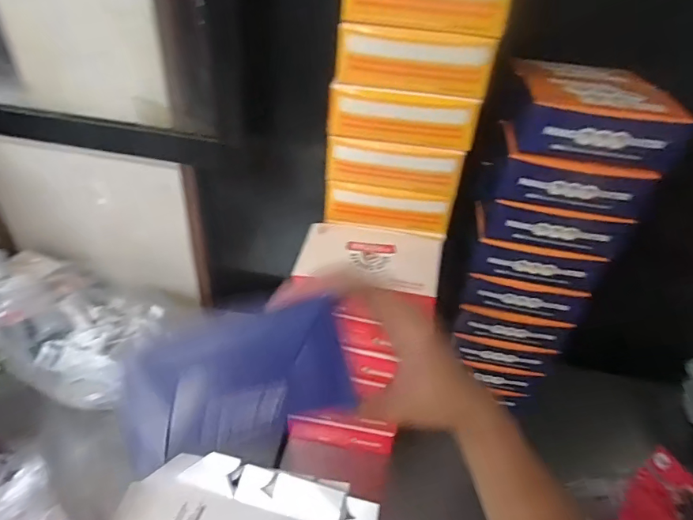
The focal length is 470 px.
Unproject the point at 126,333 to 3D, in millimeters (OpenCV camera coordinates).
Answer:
(-421, 142, 875)

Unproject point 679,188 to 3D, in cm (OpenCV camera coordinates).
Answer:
(60.1, -12.5, 89.2)

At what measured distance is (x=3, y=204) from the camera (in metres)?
0.972

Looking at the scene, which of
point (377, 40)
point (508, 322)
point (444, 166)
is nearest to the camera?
point (377, 40)

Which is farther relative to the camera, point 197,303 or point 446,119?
point 197,303

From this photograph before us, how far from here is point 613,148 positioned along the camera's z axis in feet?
1.871

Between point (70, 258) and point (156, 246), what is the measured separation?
229mm

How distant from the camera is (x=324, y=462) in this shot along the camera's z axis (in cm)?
76.5

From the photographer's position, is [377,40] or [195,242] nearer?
[377,40]

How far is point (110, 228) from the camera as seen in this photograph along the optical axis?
3.233 feet

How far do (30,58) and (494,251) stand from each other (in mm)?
809

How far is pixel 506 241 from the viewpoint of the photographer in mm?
667

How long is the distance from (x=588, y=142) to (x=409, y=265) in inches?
9.90

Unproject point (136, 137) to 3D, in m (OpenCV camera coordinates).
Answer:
(-0.376, -0.214, 0.847)

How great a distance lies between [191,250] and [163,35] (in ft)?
1.291

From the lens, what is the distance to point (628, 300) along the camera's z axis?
0.962 metres

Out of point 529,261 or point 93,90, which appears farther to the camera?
point 93,90

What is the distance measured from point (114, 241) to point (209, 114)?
388 mm

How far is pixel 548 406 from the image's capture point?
1041 mm

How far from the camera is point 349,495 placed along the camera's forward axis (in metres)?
0.683

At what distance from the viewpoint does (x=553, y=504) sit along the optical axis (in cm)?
34.2

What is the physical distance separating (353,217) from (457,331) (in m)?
0.263

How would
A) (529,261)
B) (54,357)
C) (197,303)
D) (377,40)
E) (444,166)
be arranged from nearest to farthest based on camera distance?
(377,40), (444,166), (529,261), (54,357), (197,303)
